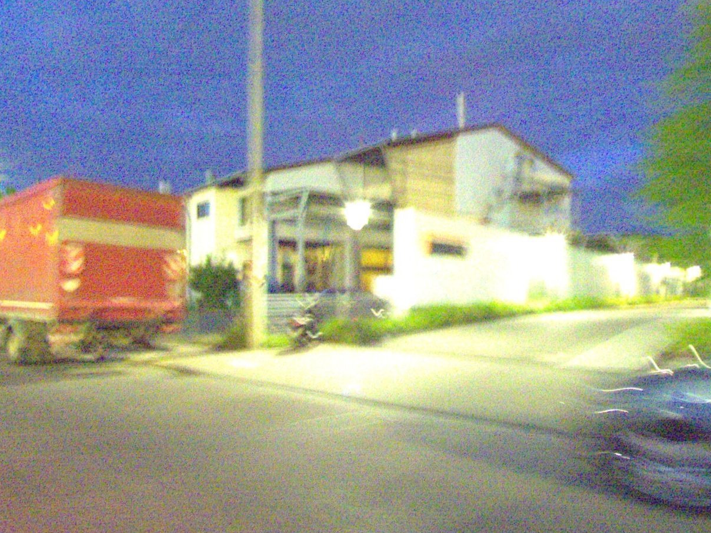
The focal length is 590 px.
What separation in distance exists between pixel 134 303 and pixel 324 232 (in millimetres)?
27837

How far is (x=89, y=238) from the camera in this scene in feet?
35.3

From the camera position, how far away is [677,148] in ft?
40.3

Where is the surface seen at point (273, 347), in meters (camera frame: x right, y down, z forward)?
(-2.07, 2.01, 14.85)

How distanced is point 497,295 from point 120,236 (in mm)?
16858

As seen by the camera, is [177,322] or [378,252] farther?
[378,252]

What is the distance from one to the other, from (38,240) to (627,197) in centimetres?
1302

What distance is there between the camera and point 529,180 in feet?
135

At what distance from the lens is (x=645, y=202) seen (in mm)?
14057

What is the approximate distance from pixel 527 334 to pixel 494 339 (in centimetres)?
162

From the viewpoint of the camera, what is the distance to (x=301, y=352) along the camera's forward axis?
556 inches

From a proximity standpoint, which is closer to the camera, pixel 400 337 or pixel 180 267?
pixel 180 267

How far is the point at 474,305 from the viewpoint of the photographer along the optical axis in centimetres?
2264

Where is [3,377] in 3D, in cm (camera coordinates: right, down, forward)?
(-634, 195, 1046)

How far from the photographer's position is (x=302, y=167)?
125 ft

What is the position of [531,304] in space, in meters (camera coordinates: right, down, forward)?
(7.83, 1.65, 26.17)

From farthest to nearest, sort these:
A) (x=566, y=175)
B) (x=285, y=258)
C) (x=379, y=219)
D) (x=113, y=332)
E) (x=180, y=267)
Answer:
(x=566, y=175)
(x=285, y=258)
(x=379, y=219)
(x=180, y=267)
(x=113, y=332)

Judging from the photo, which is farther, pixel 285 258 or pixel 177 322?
pixel 285 258

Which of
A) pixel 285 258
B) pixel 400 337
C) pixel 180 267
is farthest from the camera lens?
pixel 285 258

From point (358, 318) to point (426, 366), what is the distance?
13.5ft

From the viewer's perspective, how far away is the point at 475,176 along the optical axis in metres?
40.3

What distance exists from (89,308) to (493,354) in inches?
331

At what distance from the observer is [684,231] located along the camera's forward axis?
13157 millimetres
